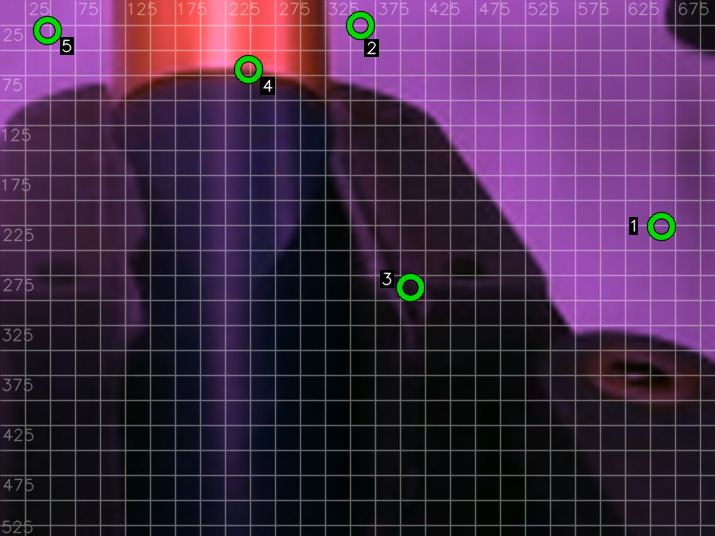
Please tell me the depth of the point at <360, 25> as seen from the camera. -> around 358mm
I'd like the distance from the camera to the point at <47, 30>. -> around 305mm
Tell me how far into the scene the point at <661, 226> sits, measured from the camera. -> around 339mm
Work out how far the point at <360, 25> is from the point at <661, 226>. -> around 98mm
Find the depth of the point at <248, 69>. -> around 83mm
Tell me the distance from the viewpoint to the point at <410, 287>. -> around 73mm
